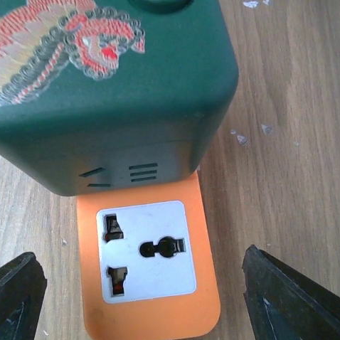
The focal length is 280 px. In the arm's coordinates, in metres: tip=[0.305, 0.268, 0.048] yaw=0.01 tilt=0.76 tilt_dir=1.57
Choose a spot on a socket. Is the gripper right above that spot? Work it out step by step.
Socket: at (149, 316)
Where the gripper would land: (144, 267)
Offset right in the picture: about 0.002 m
Offset up in the picture: about -0.015 m
Picture right, in the arm's axes = (cos(yaw), sin(yaw)) = (cos(0.01), sin(0.01)) = (1.000, 0.010)
Picture up, in the arm's axes = (-sin(yaw), cos(yaw)) = (-0.010, 1.000)
Move = offset right * picture right + offset up * picture up = 0.002 * (1.000, 0.010) + (-0.015) * (-0.010, 1.000) = (0.002, -0.015) m
New position = tip + move = (0.305, 0.268) + (0.002, -0.015) = (0.307, 0.253) m
Distance to move = sqrt(0.002^2 + (-0.015)^2) = 0.015 m
Lined up (within 0.02 m)? 0.015 < 0.02, so yes
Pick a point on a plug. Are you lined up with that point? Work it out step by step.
Plug: at (92, 93)
Where the gripper would land: (144, 267)
Offset right in the picture: about -0.010 m
Offset up in the picture: about 0.033 m
Picture right, in the arm's axes = (cos(yaw), sin(yaw)) = (cos(0.01), sin(0.01)) = (1.000, 0.010)
Picture up, in the arm's axes = (-sin(yaw), cos(yaw)) = (-0.010, 1.000)
Move = offset right * picture right + offset up * picture up = -0.010 * (1.000, 0.010) + 0.033 * (-0.010, 1.000) = (-0.010, 0.033) m
New position = tip + move = (0.305, 0.268) + (-0.010, 0.033) = (0.295, 0.301) m
Distance to move = sqrt((-0.010)^2 + 0.033^2) = 0.034 m
Lined up (within 0.02 m)? 0.034 >= 0.02, so no
